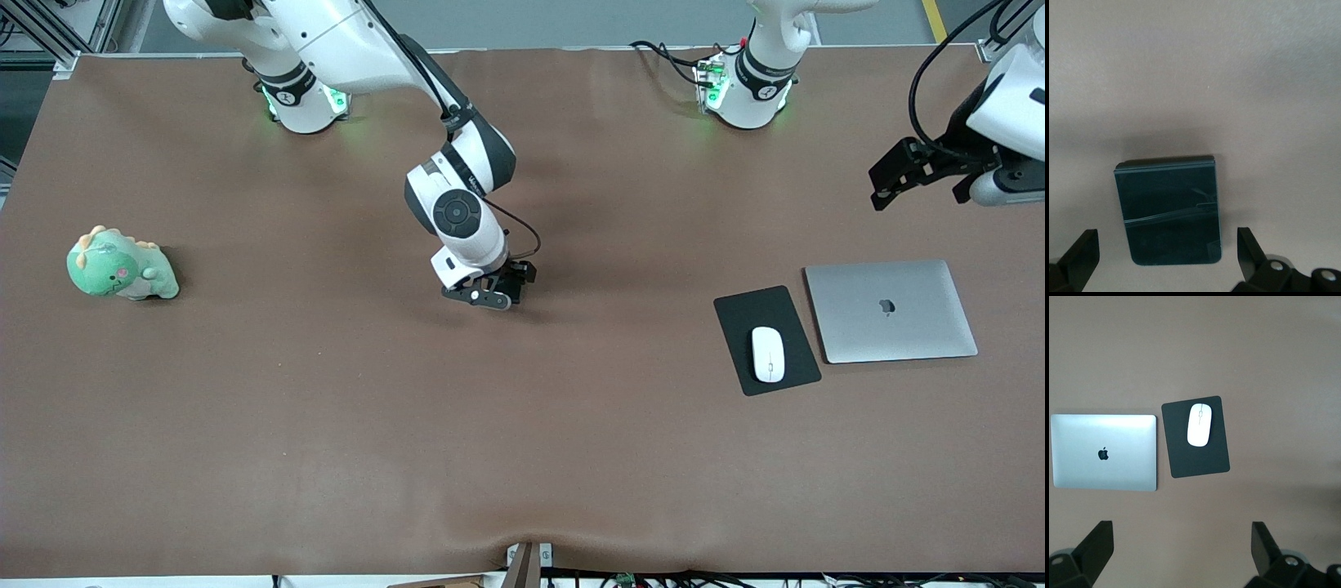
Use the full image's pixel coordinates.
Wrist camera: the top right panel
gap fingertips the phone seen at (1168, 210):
1.6 cm
